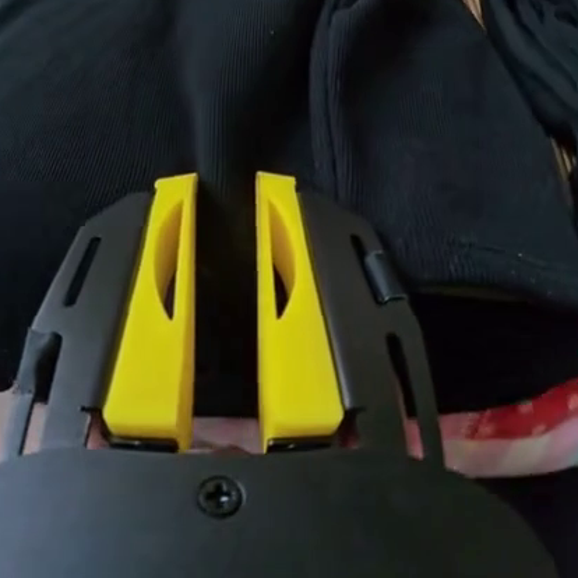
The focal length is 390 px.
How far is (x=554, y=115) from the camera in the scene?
202 mm

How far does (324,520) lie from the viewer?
2.04 inches

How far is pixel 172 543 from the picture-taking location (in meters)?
0.05

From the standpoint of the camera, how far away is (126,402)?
0.06 metres

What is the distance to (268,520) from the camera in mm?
51

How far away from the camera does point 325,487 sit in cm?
5.5

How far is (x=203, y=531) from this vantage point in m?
0.05

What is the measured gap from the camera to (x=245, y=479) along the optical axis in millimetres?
54

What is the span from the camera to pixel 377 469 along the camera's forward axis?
58 millimetres

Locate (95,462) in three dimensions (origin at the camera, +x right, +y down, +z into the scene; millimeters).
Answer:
(-27, 27, 51)
